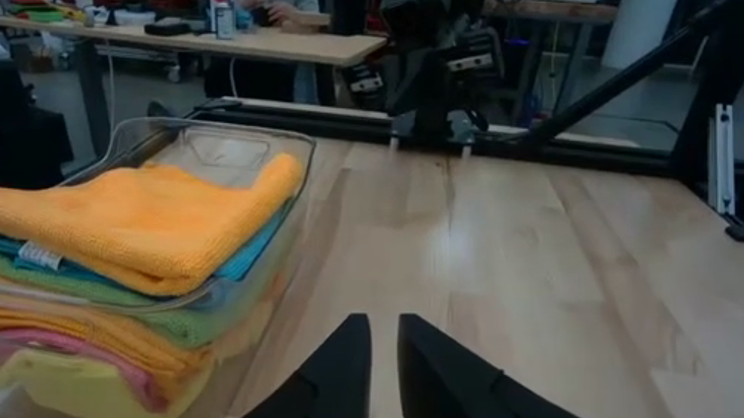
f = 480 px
lateral correction for the yellow towel at (138, 248):
Left.
left or right from the fingertips to the green towel at (190, 326):
Left.
fingertip approach offset of the yellow towel at (138, 248):
11.2 centimeters.
forward reach from fingertips to the green towel at (190, 326):
10.5 centimeters.
